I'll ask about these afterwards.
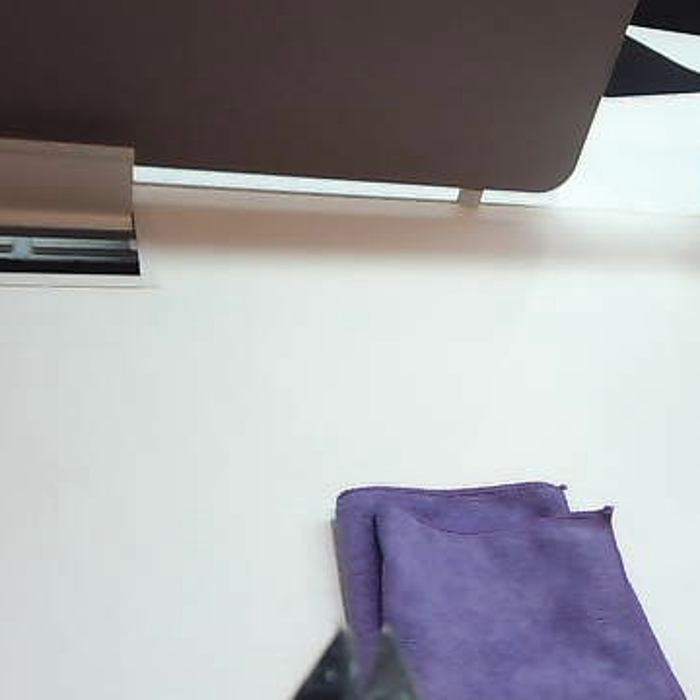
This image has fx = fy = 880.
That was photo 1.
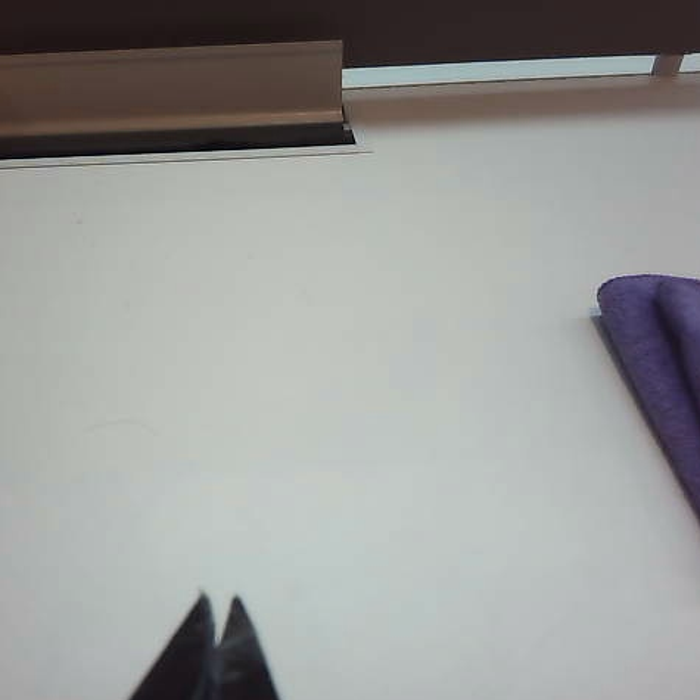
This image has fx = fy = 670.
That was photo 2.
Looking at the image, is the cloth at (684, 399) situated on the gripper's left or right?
right
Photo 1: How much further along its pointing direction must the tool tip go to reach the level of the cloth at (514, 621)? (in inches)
10.2 inches
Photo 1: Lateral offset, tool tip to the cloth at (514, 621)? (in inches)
right 1.6 inches
